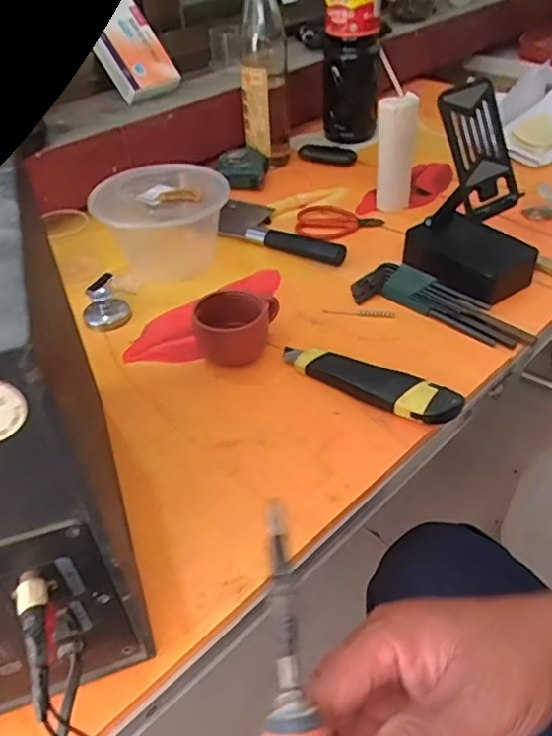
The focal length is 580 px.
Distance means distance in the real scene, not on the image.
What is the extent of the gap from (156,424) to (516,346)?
0.323 metres

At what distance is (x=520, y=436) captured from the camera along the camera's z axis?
3.599 feet

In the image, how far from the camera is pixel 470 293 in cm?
55.6

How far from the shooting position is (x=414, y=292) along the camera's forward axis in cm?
58.1

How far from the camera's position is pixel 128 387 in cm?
50.9

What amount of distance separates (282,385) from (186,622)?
220 mm

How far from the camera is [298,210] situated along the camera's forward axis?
743mm

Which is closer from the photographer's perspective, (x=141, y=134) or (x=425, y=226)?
(x=425, y=226)

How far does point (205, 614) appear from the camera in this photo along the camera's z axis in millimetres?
342

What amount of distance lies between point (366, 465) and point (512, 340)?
197 mm

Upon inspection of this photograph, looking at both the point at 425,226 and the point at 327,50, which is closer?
the point at 425,226

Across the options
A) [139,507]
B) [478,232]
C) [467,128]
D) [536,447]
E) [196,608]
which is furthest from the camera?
[536,447]

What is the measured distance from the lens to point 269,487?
41.4cm

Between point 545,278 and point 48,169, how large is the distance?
555 millimetres

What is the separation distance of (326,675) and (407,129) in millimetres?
606

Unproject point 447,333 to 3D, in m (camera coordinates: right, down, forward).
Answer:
(0.161, -0.032, 0.546)

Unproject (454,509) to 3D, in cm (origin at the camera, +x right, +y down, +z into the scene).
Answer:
(30.8, 24.5, 97.7)

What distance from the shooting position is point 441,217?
607 mm

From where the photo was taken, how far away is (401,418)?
0.460 metres

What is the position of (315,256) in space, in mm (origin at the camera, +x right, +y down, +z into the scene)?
(45, -123, 656)

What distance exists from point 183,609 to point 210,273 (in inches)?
16.24

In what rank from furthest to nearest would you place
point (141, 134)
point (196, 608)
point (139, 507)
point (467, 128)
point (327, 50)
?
point (327, 50)
point (141, 134)
point (467, 128)
point (139, 507)
point (196, 608)
